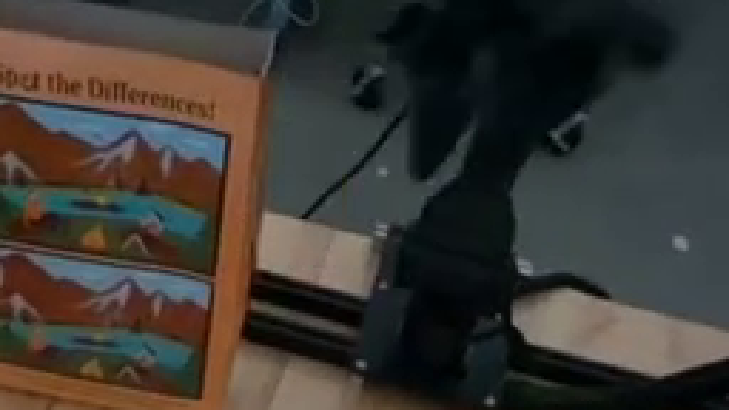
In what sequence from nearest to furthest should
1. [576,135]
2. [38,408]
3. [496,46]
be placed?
[496,46]
[38,408]
[576,135]

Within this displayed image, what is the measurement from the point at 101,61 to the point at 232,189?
0.112 meters

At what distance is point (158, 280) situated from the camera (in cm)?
62.6

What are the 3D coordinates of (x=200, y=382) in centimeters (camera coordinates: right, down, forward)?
(-12.3, 13.3, 67.6)

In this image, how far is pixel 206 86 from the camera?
54.7 cm

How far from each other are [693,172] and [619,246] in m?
0.546

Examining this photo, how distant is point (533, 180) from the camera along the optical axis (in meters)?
2.775

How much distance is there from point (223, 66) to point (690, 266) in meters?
2.248

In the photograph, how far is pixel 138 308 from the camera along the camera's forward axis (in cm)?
64.0

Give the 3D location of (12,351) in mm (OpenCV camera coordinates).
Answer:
(-267, 110, 664)

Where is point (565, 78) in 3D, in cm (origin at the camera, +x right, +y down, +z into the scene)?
(9.4, -5.9, 48.1)

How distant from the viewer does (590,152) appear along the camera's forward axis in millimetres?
2974

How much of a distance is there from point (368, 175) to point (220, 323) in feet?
6.774

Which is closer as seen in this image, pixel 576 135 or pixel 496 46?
pixel 496 46

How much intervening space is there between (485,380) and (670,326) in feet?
0.806

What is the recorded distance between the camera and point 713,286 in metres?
2.526

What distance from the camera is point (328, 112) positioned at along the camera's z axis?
293.6 centimetres

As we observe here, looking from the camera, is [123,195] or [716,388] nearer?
[123,195]

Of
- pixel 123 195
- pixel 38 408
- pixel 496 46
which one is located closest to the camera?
pixel 496 46

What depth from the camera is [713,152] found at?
3117 millimetres

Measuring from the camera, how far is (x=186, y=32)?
0.566 m

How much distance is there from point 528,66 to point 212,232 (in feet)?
0.755
